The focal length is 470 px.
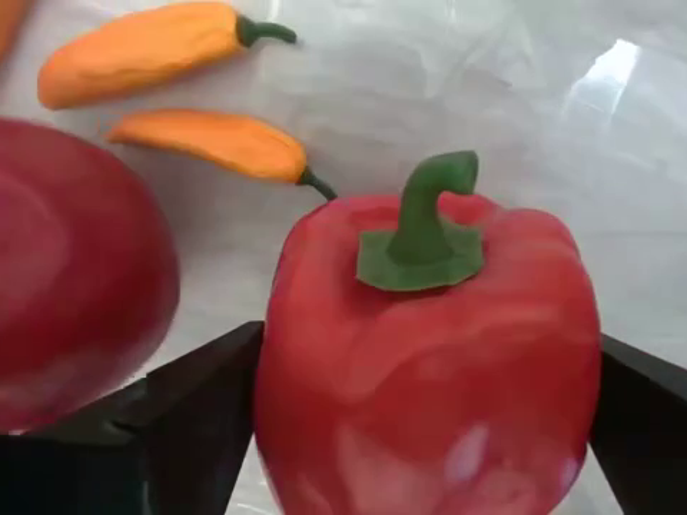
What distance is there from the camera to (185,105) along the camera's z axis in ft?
0.42

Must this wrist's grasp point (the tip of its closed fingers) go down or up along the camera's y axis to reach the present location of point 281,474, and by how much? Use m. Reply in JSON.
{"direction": "down", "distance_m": 0.019}

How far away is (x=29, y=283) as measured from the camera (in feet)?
0.28

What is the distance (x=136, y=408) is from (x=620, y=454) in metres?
0.08

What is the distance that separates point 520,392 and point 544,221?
0.125 feet

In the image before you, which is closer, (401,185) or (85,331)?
(85,331)

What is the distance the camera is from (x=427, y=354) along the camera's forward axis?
0.234ft

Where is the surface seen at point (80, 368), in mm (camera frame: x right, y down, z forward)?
(-50, 21, 93)

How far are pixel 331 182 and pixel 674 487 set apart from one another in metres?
0.10

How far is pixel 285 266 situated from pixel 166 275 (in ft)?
0.12

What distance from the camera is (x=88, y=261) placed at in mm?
91

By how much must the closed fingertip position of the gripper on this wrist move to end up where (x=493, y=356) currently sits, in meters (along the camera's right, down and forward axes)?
(0.005, -0.003, -0.037)

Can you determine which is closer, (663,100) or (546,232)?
(546,232)

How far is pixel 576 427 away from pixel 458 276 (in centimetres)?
3.2

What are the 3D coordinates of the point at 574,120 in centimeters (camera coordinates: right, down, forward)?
(6.6, -3.9, 12.7)

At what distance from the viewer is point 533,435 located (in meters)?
0.07

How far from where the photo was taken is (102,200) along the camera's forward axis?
98mm

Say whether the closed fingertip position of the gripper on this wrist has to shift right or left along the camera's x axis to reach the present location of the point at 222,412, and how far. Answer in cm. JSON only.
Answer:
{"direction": "left", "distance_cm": 3.9}

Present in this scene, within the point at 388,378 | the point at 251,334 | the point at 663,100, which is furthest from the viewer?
the point at 663,100

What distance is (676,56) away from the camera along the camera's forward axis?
0.12 meters

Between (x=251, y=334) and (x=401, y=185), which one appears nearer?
(x=251, y=334)

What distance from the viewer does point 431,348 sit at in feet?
0.23

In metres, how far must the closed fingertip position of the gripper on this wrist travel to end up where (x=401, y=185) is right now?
0.05

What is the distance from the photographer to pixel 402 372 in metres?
0.07

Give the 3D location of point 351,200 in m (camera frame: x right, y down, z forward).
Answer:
(0.002, -0.013, 0.103)

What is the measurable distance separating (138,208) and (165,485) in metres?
0.06

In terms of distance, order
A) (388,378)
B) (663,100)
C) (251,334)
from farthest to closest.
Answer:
(663,100)
(251,334)
(388,378)
